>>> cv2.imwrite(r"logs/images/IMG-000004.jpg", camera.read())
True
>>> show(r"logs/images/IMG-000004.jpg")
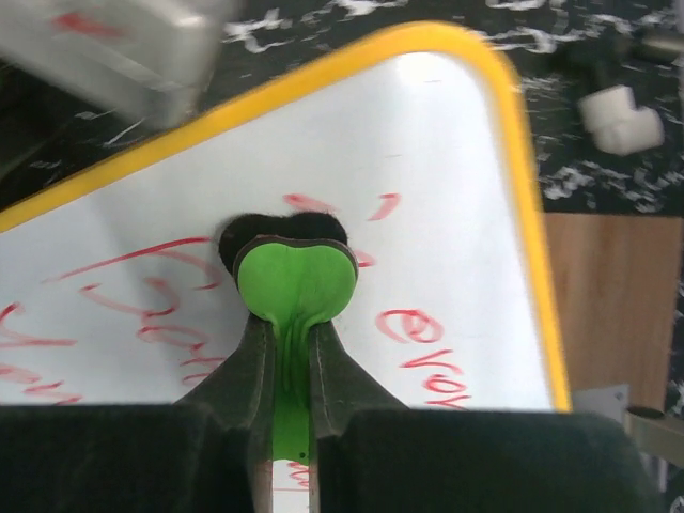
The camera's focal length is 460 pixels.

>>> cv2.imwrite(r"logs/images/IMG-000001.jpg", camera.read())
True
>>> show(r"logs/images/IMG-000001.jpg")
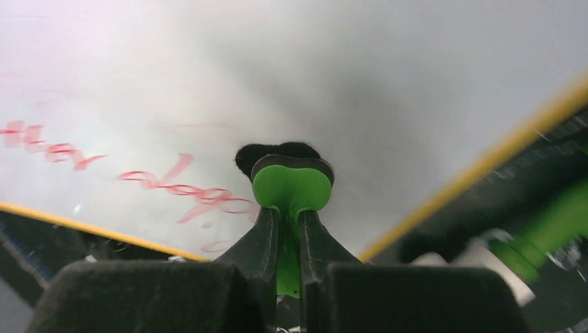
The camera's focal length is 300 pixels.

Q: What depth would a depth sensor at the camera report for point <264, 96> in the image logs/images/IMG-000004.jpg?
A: about 11.9 cm
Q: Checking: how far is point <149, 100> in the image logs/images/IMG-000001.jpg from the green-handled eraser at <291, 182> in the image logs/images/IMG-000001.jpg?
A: about 7.4 cm
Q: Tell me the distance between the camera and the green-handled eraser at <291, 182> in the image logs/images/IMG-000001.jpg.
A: about 12.4 cm
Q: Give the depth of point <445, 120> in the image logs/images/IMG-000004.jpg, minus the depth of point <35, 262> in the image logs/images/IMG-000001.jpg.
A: -18.9 cm
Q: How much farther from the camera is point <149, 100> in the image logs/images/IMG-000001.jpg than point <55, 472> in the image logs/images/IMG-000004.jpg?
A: 10.5 cm
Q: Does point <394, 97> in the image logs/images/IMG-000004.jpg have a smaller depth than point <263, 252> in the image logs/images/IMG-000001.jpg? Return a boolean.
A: false
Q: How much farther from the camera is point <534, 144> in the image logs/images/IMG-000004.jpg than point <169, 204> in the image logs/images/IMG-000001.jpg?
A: 25.8 cm
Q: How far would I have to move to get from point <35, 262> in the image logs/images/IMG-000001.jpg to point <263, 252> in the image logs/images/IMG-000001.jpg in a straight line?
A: about 36.1 cm
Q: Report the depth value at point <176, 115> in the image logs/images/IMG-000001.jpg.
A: about 13.8 cm
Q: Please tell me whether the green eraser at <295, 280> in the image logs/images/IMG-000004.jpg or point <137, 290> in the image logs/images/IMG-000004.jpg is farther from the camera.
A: point <137, 290> in the image logs/images/IMG-000004.jpg
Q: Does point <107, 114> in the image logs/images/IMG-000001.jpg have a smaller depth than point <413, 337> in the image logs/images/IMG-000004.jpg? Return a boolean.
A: true
